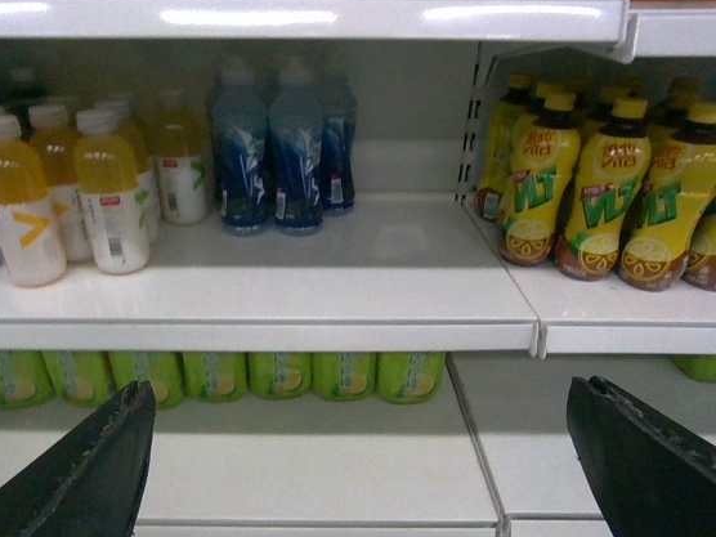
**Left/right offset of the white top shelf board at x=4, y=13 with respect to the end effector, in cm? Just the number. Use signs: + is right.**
-25.2

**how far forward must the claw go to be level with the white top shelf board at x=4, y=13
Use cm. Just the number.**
36.0

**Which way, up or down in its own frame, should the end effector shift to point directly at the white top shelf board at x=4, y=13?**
up

